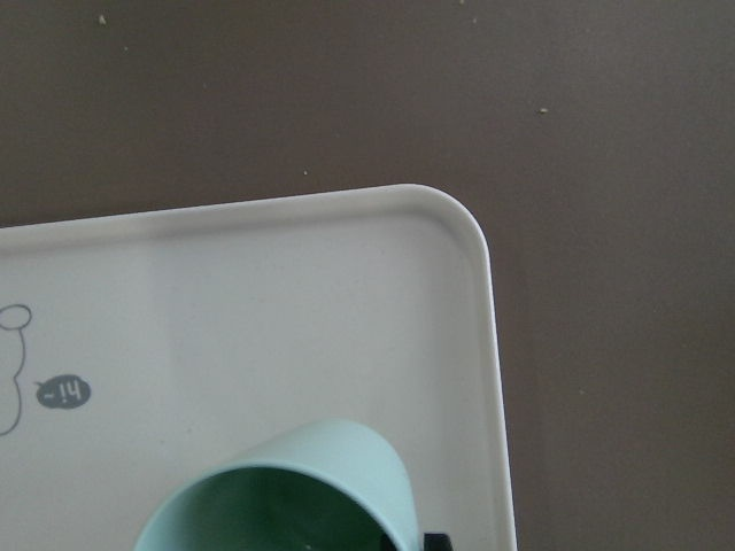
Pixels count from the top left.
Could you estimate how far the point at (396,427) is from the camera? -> 23.4 centimetres
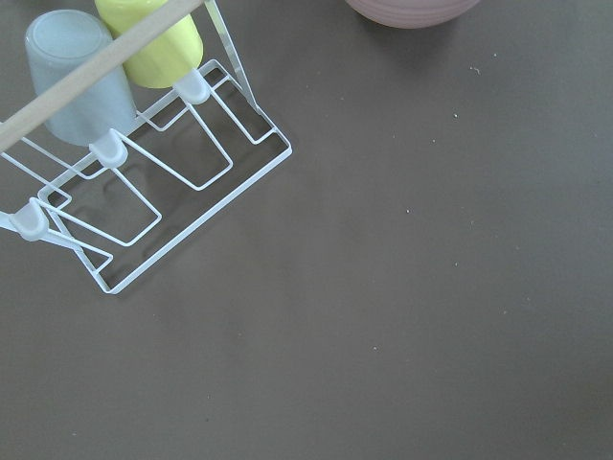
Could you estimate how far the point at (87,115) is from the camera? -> 34.0 centimetres
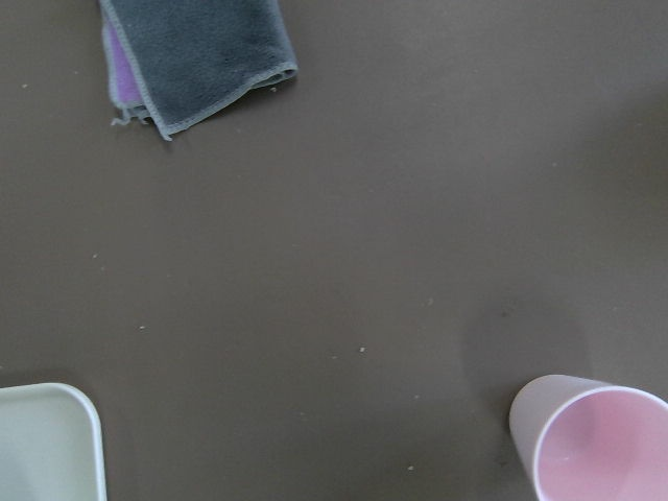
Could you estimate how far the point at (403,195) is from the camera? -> 32.3 centimetres
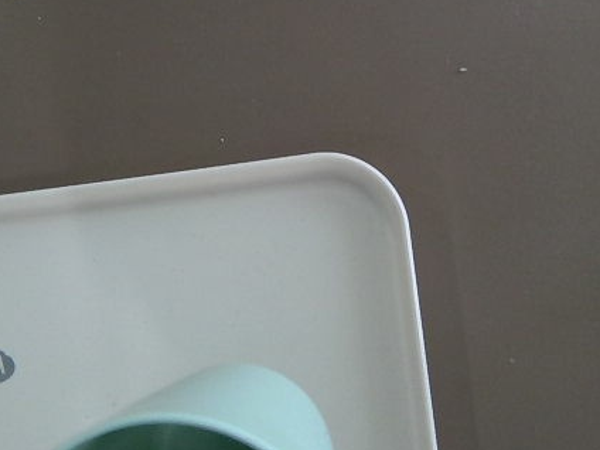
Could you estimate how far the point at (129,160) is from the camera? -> 29.9 centimetres
